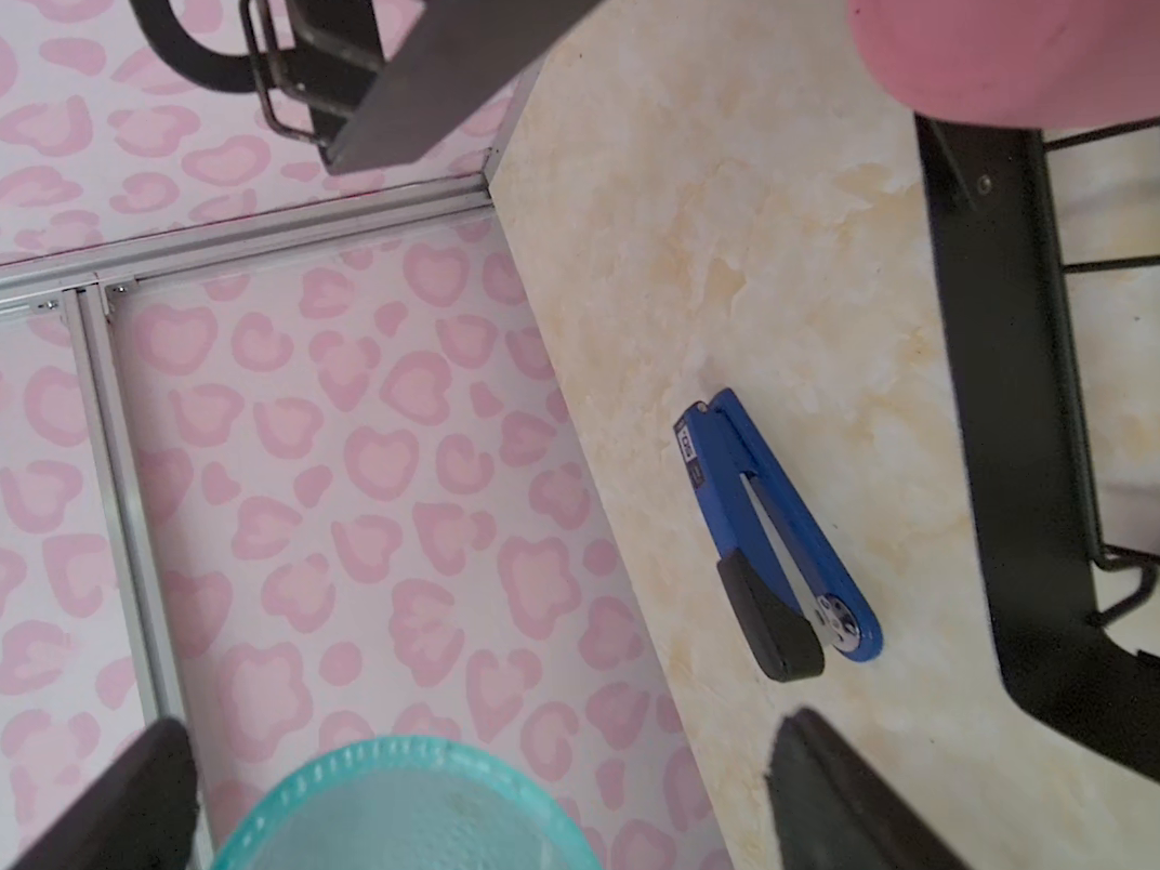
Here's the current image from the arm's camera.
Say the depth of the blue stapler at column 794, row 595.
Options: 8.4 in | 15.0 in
15.0 in
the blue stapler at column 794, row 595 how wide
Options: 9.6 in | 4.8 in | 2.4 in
2.4 in
